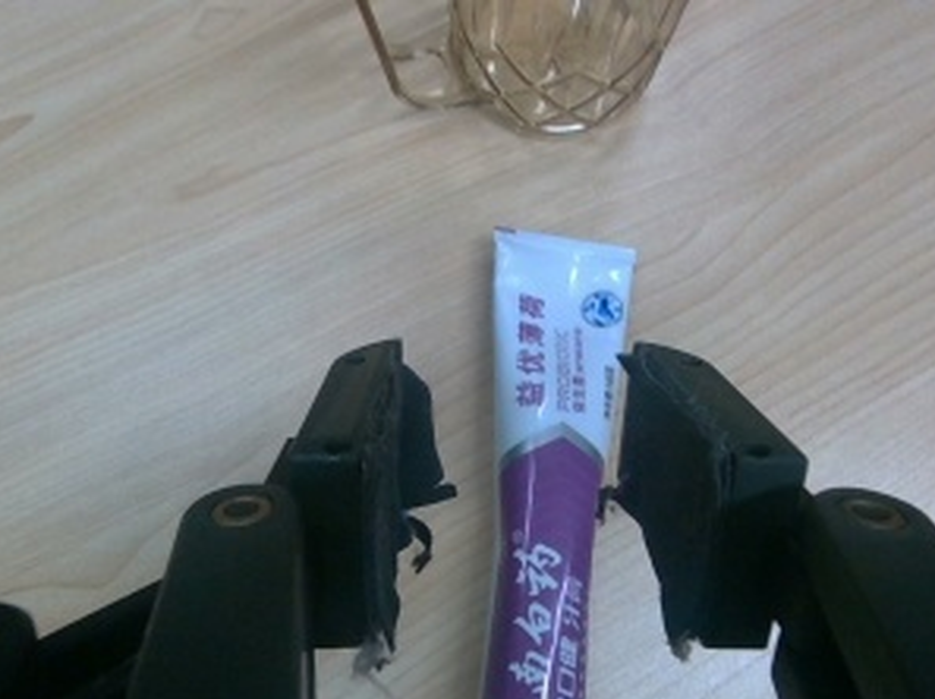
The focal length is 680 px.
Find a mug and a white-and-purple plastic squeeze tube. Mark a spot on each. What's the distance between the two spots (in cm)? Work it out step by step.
Mug: at (543, 58), depth: about 19.9 cm
White-and-purple plastic squeeze tube: at (561, 275), depth: about 21.2 cm
Difference across the image: about 6.2 cm
Depth difference = 21.2 - 19.9 = 1.3 cm
Distance = sqrt(difference across the image^2 + depth difference^2) = sqrt(6.2^2 + 1.3^2) = 6.3 cm
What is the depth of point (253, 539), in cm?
6.8
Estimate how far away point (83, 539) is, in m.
0.207
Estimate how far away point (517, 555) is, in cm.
18.0
